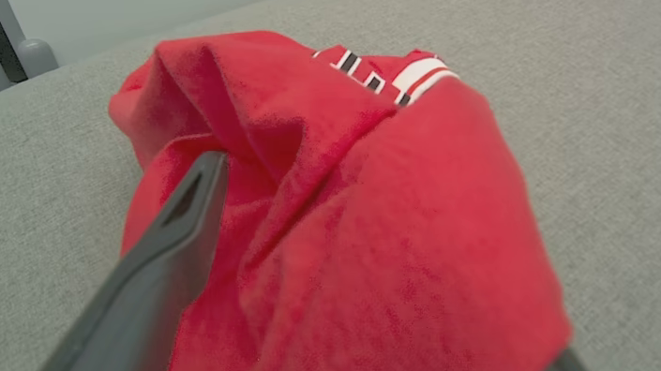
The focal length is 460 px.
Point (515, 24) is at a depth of 358 mm.
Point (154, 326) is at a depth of 70 mm.
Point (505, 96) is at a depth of 297 mm.
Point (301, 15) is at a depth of 385 mm.
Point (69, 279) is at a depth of 217 mm.
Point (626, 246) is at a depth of 228 mm.
